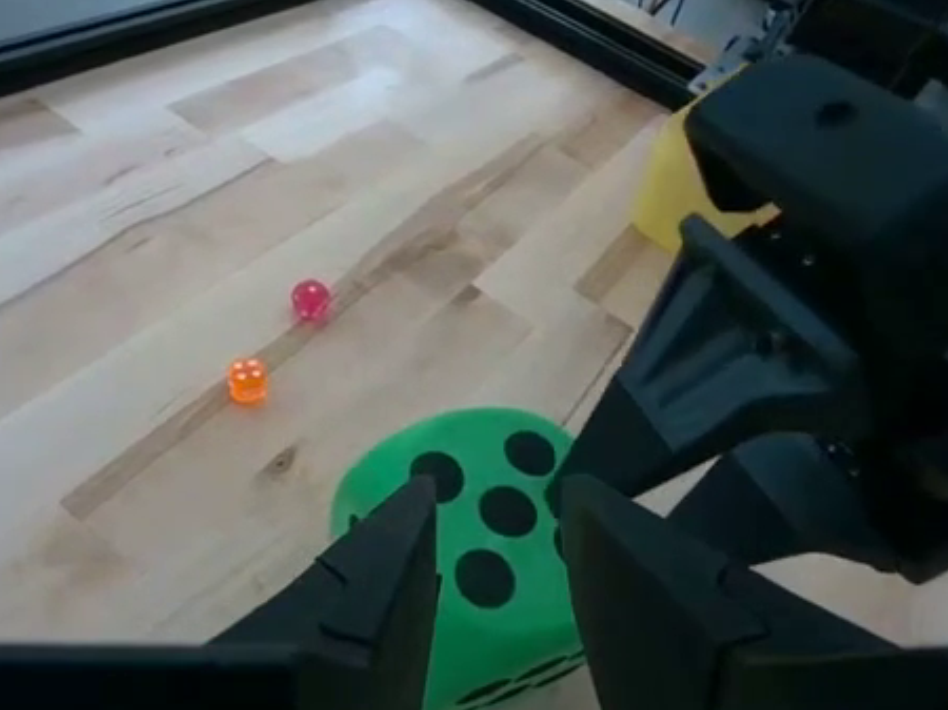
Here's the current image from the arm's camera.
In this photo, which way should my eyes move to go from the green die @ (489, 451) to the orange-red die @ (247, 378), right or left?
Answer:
left
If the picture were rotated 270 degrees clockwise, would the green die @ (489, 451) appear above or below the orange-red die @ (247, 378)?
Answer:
above
